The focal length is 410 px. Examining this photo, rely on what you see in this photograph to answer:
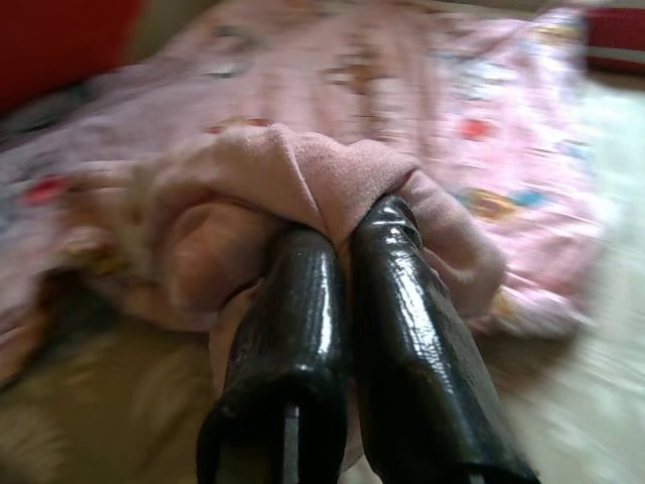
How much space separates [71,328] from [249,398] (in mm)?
423

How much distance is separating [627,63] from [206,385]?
1031mm

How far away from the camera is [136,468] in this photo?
32.9 cm

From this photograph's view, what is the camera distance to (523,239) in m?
0.476

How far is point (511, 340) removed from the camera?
0.407m

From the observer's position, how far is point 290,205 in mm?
89

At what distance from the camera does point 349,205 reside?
0.085 metres

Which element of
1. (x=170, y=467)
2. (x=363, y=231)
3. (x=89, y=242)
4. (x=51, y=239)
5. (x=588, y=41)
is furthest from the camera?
(x=588, y=41)

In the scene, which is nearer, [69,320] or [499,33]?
[69,320]

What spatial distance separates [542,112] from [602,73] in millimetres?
340

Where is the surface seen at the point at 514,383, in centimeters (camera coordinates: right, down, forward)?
(18.5, 13.7, 37.6)

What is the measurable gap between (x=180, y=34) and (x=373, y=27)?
461 mm

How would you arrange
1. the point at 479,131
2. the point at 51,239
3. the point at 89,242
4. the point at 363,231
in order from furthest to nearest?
the point at 479,131 > the point at 51,239 > the point at 89,242 > the point at 363,231

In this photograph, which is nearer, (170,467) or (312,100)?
(170,467)

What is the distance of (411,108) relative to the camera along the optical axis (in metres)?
0.694

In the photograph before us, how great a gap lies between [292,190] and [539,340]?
0.410 metres

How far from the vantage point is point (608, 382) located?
1.237ft

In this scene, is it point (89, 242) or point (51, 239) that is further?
point (51, 239)

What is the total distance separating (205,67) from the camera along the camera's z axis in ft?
2.627

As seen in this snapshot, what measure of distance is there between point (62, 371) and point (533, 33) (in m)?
1.031

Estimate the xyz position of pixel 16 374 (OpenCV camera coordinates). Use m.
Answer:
(-0.282, 0.128, 0.378)

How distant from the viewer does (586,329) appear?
415 mm

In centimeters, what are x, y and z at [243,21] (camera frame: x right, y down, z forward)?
(-17.6, -51.2, 95.0)
